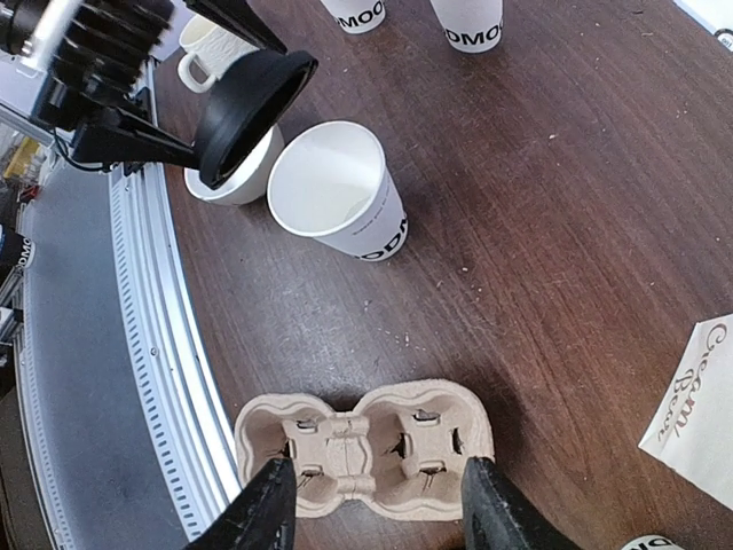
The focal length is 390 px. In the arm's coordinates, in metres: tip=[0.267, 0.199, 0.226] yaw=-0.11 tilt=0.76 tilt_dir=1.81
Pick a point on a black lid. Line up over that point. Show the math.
Black lid: pixel (263, 83)
Going straight down, the gripper lands at: (460, 417)
Error right in the picture ~ -0.052 m
Error up in the picture ~ 0.151 m
Picture right, in the arm's axes = (cos(yaw), sin(yaw)) = (cos(-0.11), sin(-0.11)) = (0.994, -0.110)
Picture up, in the arm's axes = (-sin(yaw), cos(yaw)) = (0.110, 0.994)
Move = error right * picture right + error up * picture up = -0.052 * (0.994, -0.110) + 0.151 * (0.110, 0.994) = (-0.035, 0.156) m
Goal = tip + move = (0.267, 0.199) + (-0.035, 0.156) = (0.232, 0.355) m
Length of the move = sqrt((-0.035)**2 + 0.156**2) = 0.160 m
Lined up before moving (within 0.02 m)? 0.160 >= 0.02, so no
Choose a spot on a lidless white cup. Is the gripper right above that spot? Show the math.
Lidless white cup: pixel (472, 23)
Going straight down, the gripper lands at: (460, 417)
Error right in the picture ~ 0.054 m
Error up in the picture ~ 0.355 m
Picture right, in the arm's axes = (cos(yaw), sin(yaw)) = (cos(-0.11), sin(-0.11)) = (0.994, -0.110)
Picture up, in the arm's axes = (-sin(yaw), cos(yaw)) = (0.110, 0.994)
Move = error right * picture right + error up * picture up = 0.054 * (0.994, -0.110) + 0.355 * (0.110, 0.994) = (0.093, 0.347) m
Goal = tip + move = (0.267, 0.199) + (0.093, 0.347) = (0.360, 0.546) m
Length of the move = sqrt(0.093**2 + 0.347**2) = 0.359 m
Lined up (within 0.02 m)? 0.359 >= 0.02, so no
